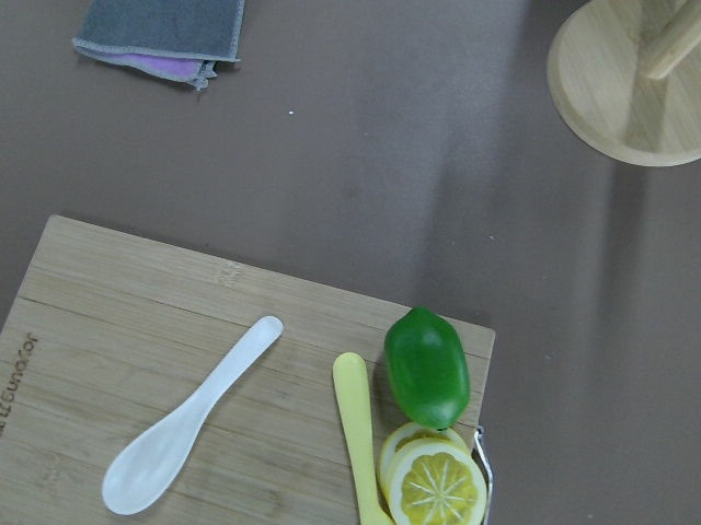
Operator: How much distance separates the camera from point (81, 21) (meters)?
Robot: It's about 0.427 meters away.
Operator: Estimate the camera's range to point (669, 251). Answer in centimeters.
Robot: Close to 36.4 centimeters.
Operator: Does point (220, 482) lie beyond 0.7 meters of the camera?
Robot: No
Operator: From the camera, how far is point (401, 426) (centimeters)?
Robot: The depth is 32.8 centimeters.
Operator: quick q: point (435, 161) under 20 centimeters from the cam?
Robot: No
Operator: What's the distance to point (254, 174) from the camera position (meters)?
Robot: I'd estimate 0.390 meters.
